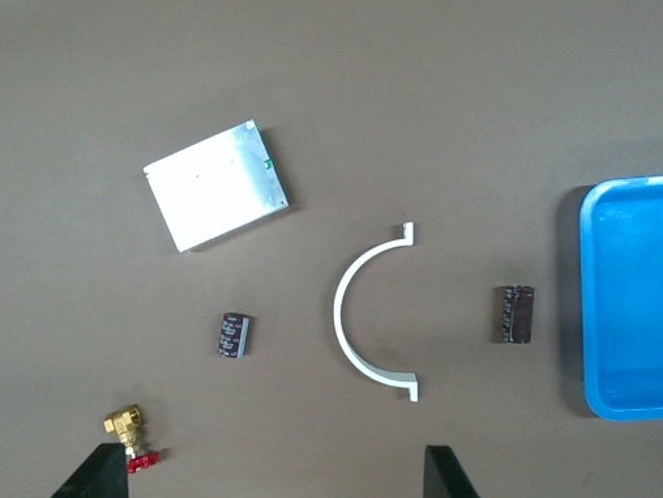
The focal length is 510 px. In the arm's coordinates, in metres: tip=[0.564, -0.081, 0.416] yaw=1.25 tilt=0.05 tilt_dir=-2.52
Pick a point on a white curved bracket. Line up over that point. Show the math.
White curved bracket: at (397, 379)
Where the gripper would land: (314, 313)
Offset right in the image: about 0.092 m
Offset up in the image: about -0.075 m
Image right, in the arm's axes = (cos(yaw), sin(yaw)) = (cos(1.25), sin(1.25)) = (0.315, 0.949)
Image up, in the arm's axes = (-sin(yaw), cos(yaw)) = (-0.949, 0.315)
Move = offset right * image right + offset up * image up = 0.092 * (0.315, 0.949) + (-0.075) * (-0.949, 0.315) = (0.100, 0.064) m
New position = tip + move = (0.564, -0.081) + (0.100, 0.064) = (0.664, -0.017) m
Length of the move = sqrt(0.100^2 + 0.064^2) = 0.119 m
Lined up before moving (within 0.02 m)? 0.119 >= 0.02, so no
